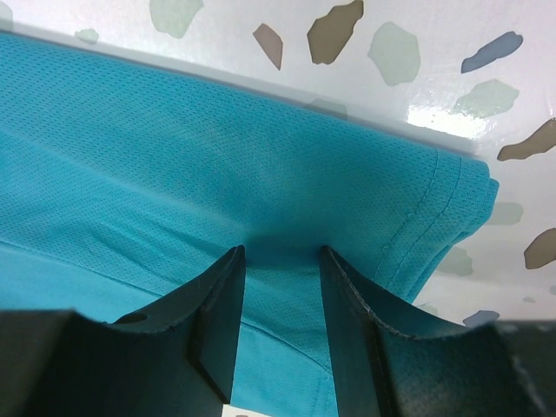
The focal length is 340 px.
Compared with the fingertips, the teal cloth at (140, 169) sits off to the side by 5.7 cm left.
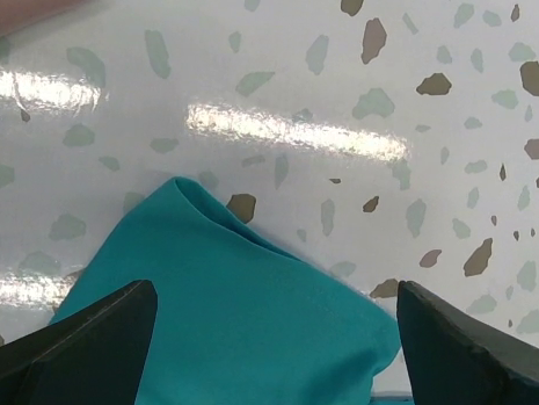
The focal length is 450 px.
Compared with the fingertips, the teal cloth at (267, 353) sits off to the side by 0.8 cm left.
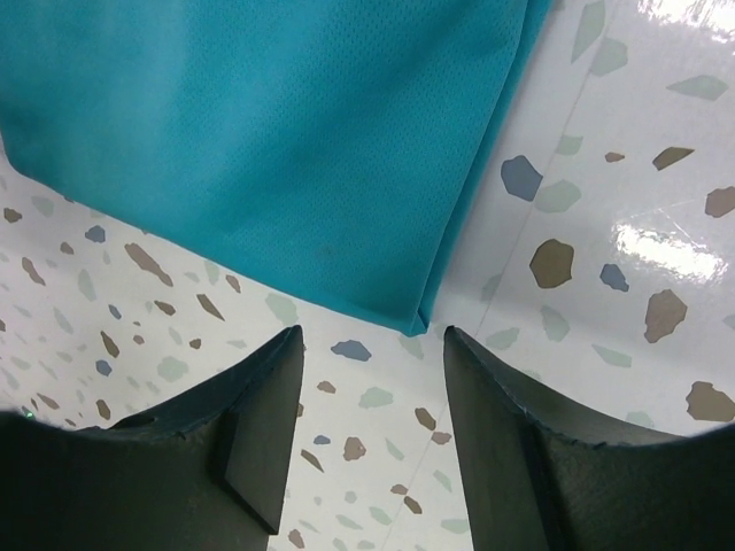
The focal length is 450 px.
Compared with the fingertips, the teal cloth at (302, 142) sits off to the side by 2.3 cm left.
